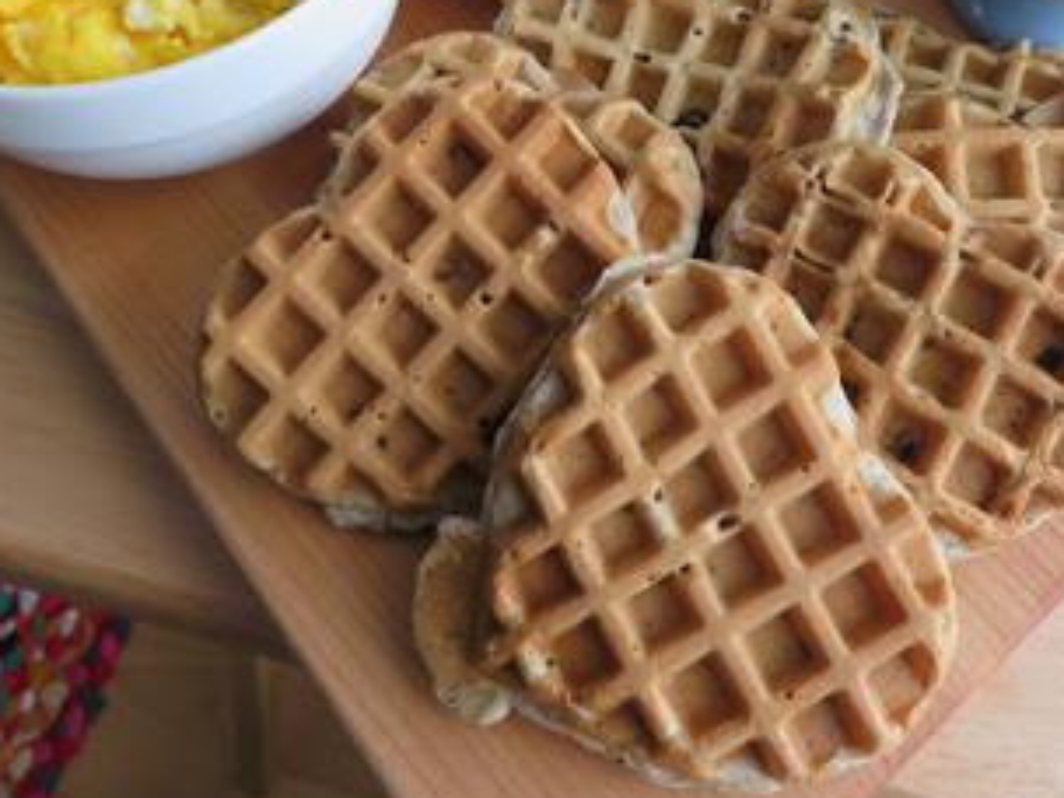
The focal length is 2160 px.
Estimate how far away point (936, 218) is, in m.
0.47
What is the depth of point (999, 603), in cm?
44.6
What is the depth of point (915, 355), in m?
0.45
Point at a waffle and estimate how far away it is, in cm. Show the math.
Position in the image: (705, 544)
Edge pixels: (607, 292), (803, 775)
Size in the image = √((803 - 607)² + (775 - 292)²) = 521 px
Real size ≈ 10.2 cm
Depth = focal length × real size / size in the image = 2160 × 10.2 / 521 = 42.3 cm
